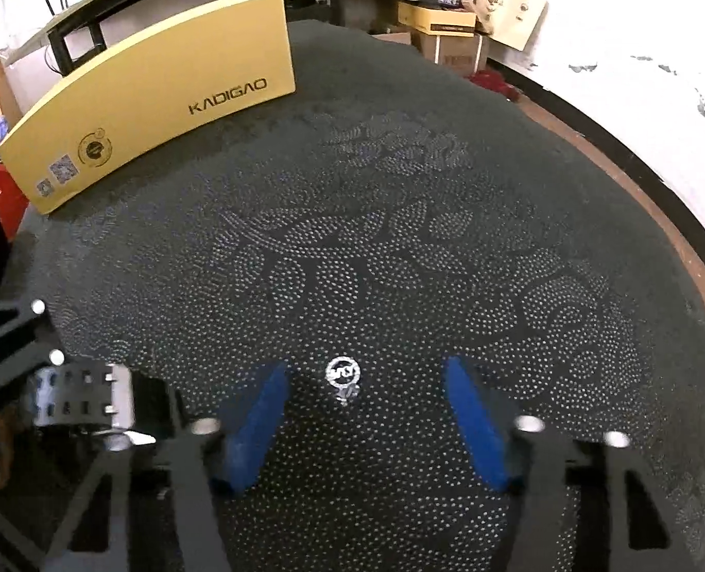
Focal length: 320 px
### The spot at [252, 95] from the yellow KADIGAO box near [151, 98], distance? Roughly is fine. Answer in a sentence.
Measured in 3D, the distance from the spot at [252, 95] to the yellow KADIGAO box near [151, 98] is 9 centimetres.

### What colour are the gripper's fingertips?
Blue

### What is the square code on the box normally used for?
It is a QR code, normally scanned with a phone to open a link or information.

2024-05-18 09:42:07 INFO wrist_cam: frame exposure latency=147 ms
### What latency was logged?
147 ms

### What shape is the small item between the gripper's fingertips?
It is a round ring shape with a small piece hanging below it.

